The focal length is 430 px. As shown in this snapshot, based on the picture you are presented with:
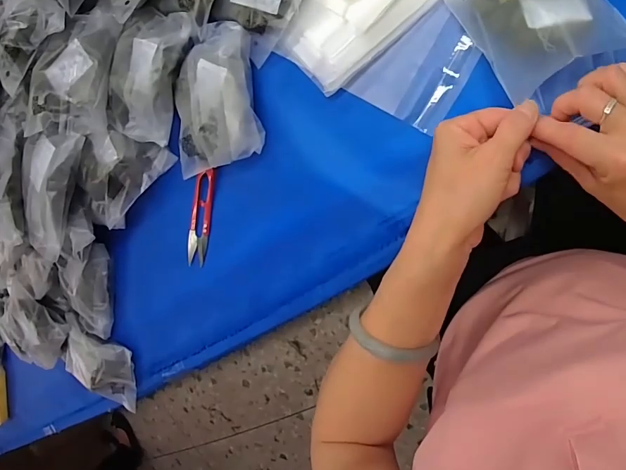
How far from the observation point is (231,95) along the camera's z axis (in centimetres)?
34.5

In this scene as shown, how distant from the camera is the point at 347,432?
12.64 inches

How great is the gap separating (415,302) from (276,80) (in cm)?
22.6

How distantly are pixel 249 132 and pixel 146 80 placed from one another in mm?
115

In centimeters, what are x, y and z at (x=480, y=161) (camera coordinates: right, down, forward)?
(10.1, -4.4, 24.5)

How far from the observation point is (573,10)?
0.729ft

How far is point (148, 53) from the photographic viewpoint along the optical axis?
0.35 m

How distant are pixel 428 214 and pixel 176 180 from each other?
0.866 feet

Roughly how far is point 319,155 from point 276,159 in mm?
42

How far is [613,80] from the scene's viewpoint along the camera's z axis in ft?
0.67

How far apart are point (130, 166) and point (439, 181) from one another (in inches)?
11.92

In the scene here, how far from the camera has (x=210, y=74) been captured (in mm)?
346

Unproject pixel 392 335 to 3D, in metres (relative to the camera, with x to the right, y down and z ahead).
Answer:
(0.052, 0.070, 0.292)

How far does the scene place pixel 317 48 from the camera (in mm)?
348

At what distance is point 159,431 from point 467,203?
6.329ft

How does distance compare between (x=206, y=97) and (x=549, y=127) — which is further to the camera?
(x=206, y=97)

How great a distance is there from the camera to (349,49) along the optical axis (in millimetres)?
332

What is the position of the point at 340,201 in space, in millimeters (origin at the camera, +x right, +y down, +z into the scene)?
(23, -28, 362)

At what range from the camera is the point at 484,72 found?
0.31 metres
